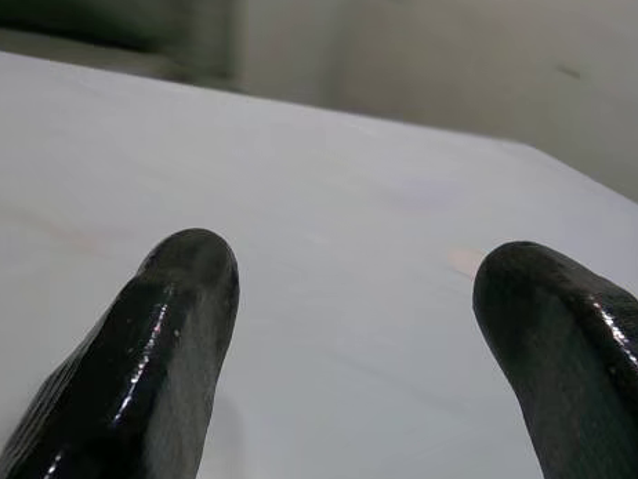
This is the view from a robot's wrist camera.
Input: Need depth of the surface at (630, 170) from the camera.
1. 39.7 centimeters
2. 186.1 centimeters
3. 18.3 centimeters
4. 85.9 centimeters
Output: 4
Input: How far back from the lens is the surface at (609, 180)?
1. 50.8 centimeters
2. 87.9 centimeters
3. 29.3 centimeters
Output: 2
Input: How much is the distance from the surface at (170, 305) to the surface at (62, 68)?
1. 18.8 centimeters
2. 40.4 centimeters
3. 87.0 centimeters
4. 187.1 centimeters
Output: 3
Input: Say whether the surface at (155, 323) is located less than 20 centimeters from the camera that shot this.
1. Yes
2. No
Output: 1
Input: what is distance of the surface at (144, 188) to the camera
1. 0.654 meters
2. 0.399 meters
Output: 2
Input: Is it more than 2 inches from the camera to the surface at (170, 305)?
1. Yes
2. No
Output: 1
